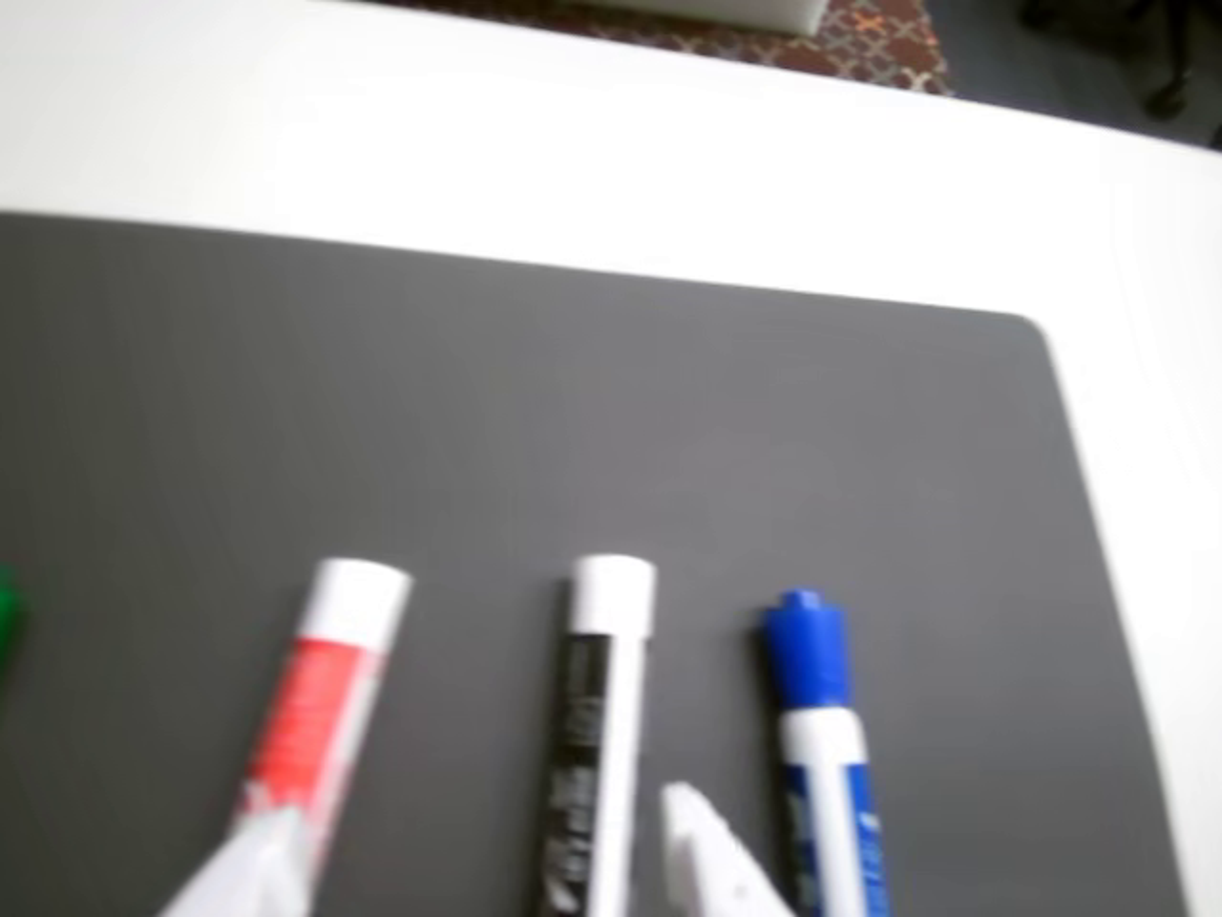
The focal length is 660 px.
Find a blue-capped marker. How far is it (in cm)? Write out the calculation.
Location: (837, 841)
Edges: (786, 760), (866, 750)
Size in the image = √((866 − 786)² + (760 − 750)²) = 81 px
Physical size ≈ 1.8 cm
Depth = focal length × physical size / size in the image = 660 × 1.8 / 81 = 14.7 cm
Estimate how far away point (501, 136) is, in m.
0.231
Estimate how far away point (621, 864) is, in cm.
13.5
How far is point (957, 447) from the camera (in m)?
0.209
